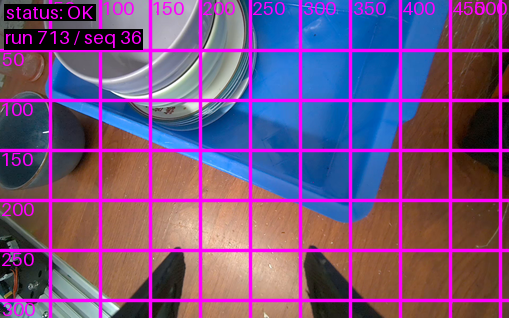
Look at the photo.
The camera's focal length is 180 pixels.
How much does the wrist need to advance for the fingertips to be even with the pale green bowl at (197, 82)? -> 12.6 centimetres
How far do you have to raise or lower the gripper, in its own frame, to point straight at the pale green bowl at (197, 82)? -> 6.8 centimetres up
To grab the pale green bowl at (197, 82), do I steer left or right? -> left
